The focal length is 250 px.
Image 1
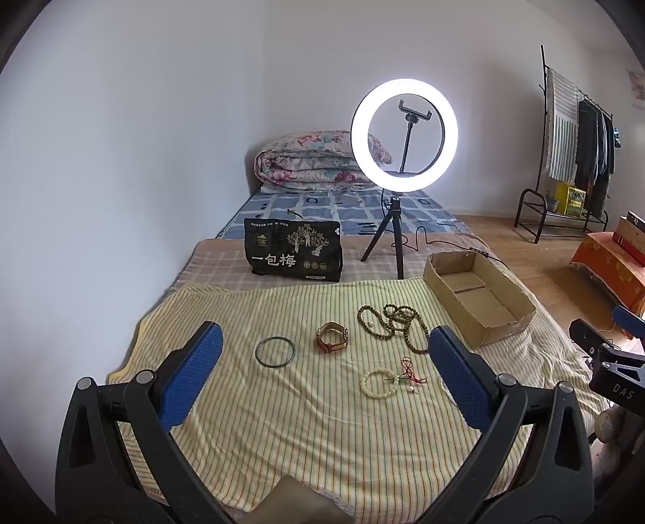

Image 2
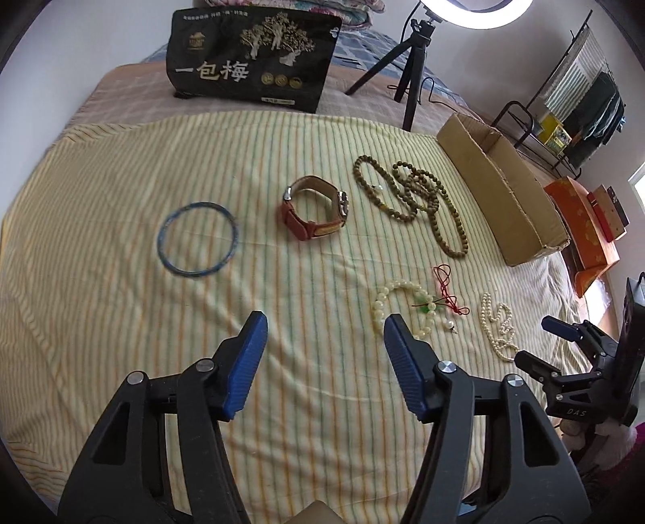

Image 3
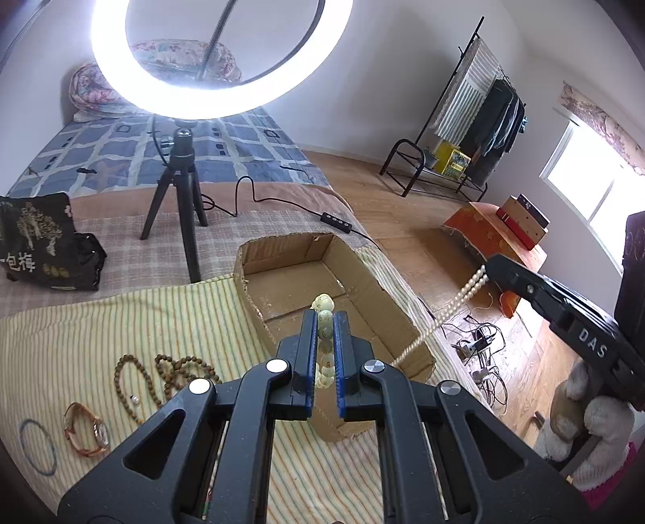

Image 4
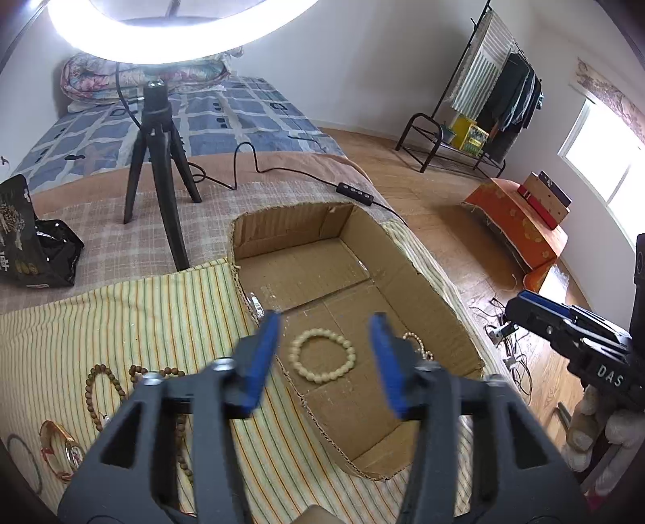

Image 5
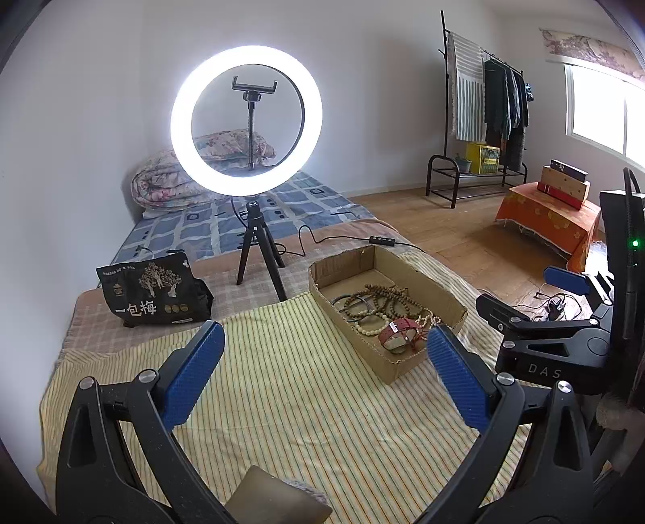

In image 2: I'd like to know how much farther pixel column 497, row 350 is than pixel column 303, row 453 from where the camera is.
Roughly 7.2 centimeters.
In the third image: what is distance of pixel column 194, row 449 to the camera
It's roughly 4.1 centimeters from the lens.
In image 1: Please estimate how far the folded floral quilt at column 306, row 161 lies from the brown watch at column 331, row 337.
~105.4 centimeters
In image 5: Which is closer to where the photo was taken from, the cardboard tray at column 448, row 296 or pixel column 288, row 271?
The cardboard tray at column 448, row 296 is closer.
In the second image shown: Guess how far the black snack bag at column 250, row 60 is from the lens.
It's 24.4 centimeters away.
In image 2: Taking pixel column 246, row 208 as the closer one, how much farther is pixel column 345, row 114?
Just about 12.2 centimeters.
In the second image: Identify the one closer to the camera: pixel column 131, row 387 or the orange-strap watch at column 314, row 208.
It looks like pixel column 131, row 387 is nearer.
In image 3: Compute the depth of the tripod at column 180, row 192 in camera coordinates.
25.8 centimeters.
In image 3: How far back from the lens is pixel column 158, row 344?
22.8 centimeters, roughly.
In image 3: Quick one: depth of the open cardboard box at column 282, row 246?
About 35.6 centimeters from the camera.
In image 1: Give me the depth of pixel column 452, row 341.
Approximately 8.7 centimeters.
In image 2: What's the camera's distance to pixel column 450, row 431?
The camera is 4.5 centimeters from pixel column 450, row 431.
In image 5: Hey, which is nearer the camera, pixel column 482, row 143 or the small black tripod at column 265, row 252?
Should be the small black tripod at column 265, row 252.
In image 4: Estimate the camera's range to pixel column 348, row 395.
It's roughly 20.3 centimeters from the lens.
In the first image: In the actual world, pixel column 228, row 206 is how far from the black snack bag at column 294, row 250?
~59.7 centimeters
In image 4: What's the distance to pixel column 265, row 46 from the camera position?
101.7 centimeters from the camera.
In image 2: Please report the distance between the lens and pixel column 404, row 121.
Pixel column 404, row 121 sits about 35.2 centimeters away.
